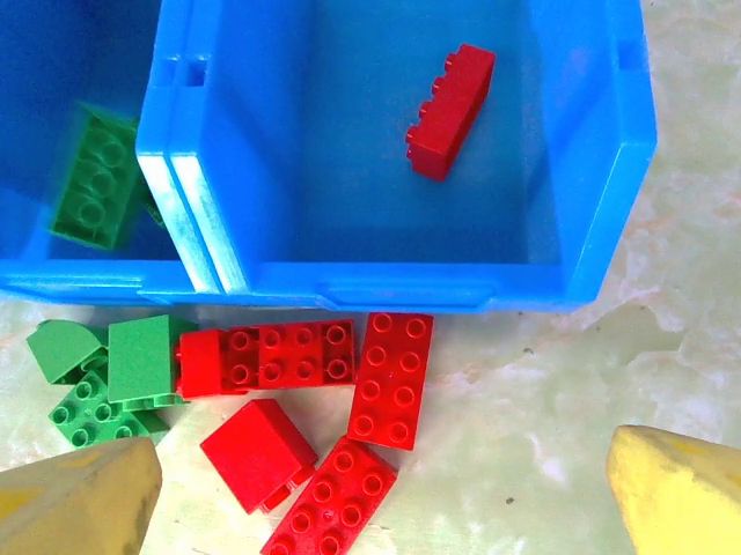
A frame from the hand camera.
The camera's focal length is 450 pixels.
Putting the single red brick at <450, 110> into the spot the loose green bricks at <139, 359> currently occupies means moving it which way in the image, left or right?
left

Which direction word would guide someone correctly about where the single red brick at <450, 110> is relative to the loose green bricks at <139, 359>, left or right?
right

